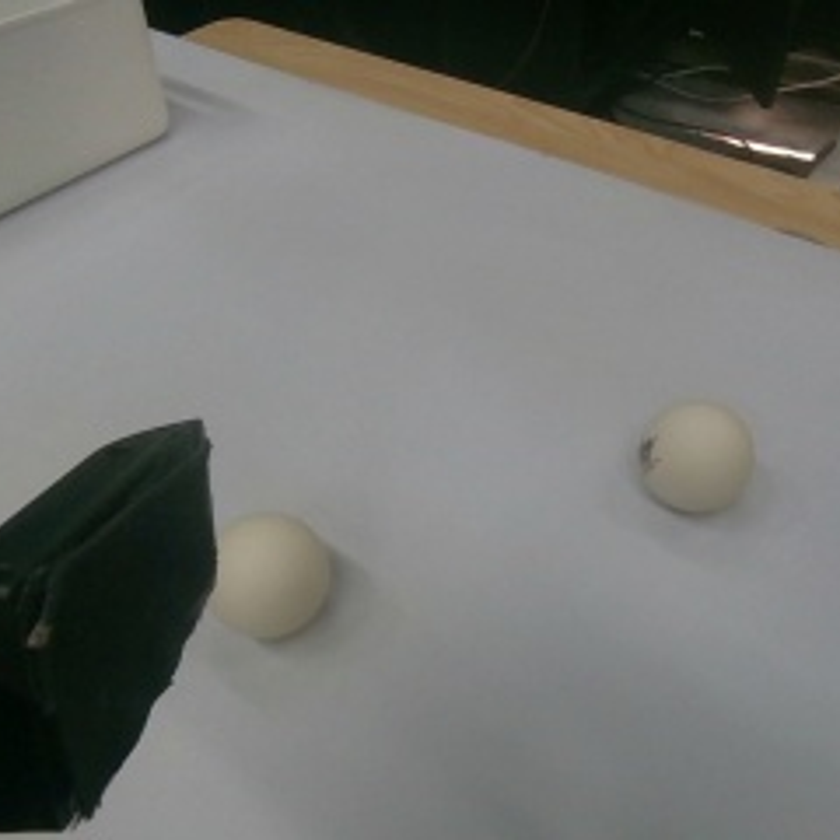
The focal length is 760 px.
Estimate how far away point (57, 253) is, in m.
0.41
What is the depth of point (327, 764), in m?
0.22
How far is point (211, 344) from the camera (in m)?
0.35
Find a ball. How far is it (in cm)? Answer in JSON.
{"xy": [274, 572], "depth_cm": 22.9}
